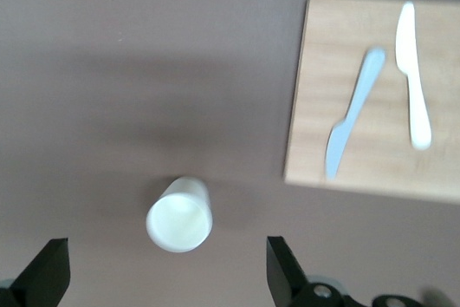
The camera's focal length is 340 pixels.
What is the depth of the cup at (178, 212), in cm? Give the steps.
Physical size ≈ 7.6 cm
Edges: (160, 197), (207, 236)
Size in the image = sqrt((207 - 160)^2 + (236 - 197)^2) = 61 px
Distance from the camera = focal length * physical size / size in the image = 340 * 7.6 / 61 = 42.4 cm
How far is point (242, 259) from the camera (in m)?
0.50
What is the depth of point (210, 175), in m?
0.48
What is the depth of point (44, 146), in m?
0.50
